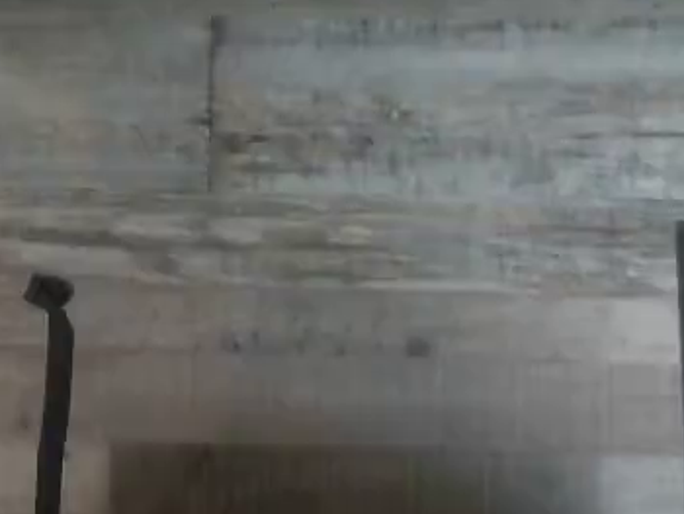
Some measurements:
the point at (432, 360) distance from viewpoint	862 mm
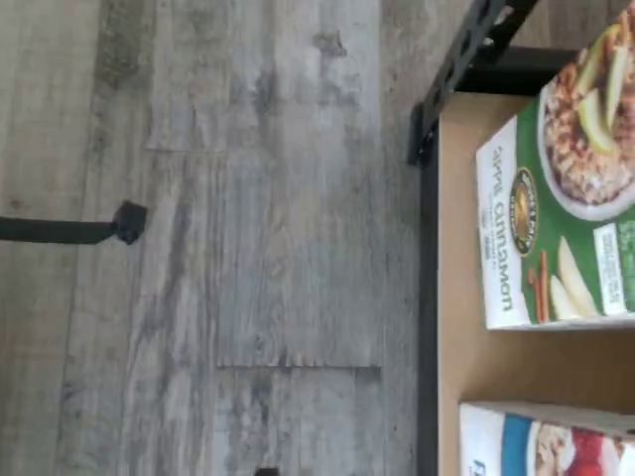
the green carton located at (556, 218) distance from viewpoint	297 mm
